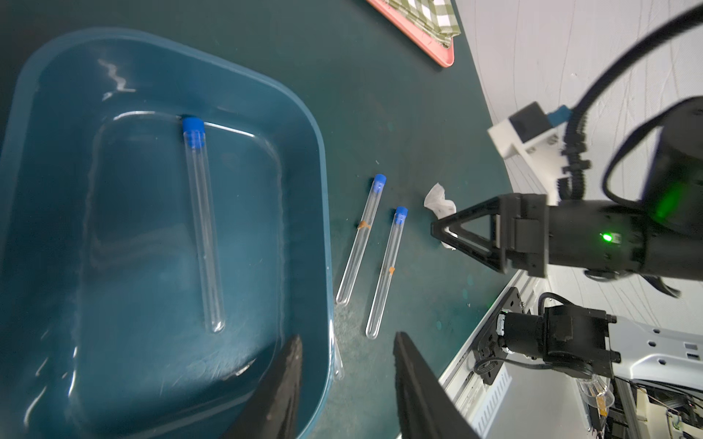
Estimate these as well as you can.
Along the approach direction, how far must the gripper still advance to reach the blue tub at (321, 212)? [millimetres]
111 mm
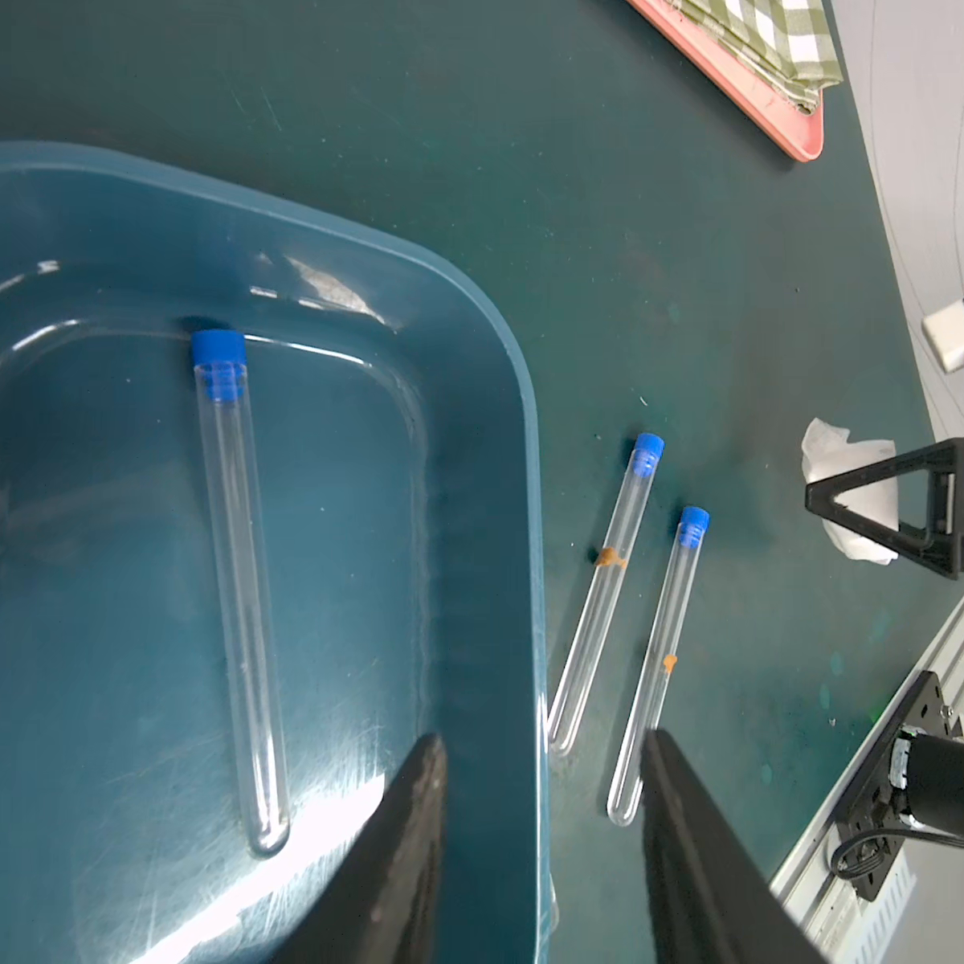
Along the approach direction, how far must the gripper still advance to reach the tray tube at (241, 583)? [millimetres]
83 mm
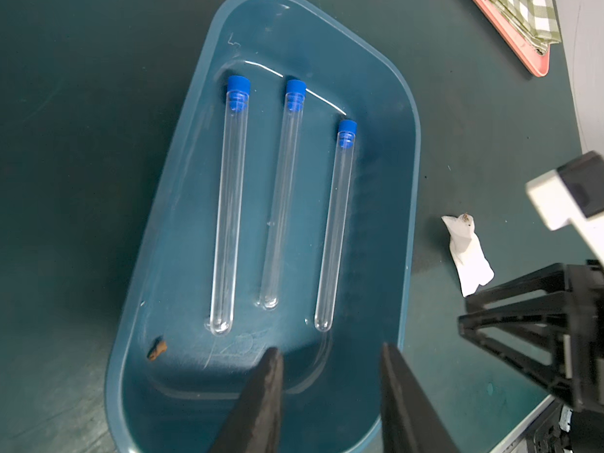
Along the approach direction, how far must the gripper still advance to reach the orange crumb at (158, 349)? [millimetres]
64 mm
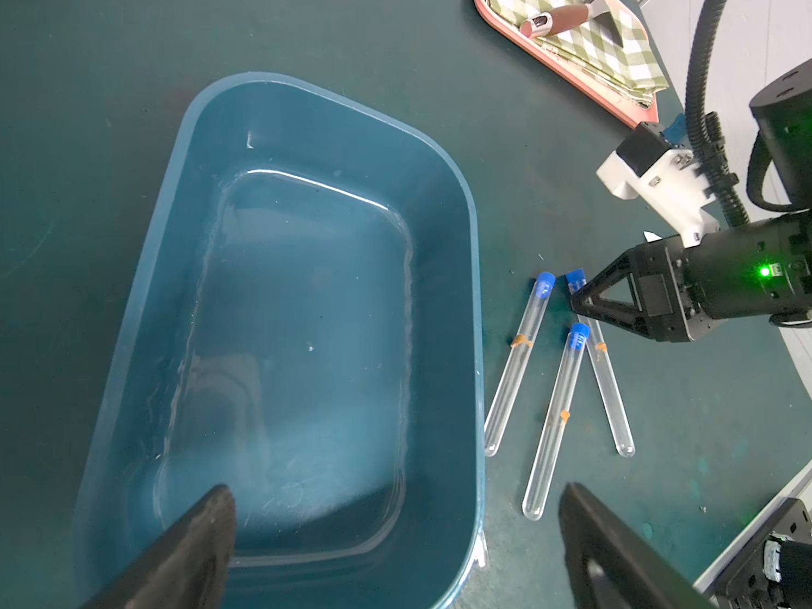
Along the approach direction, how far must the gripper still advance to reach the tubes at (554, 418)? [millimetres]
162 mm
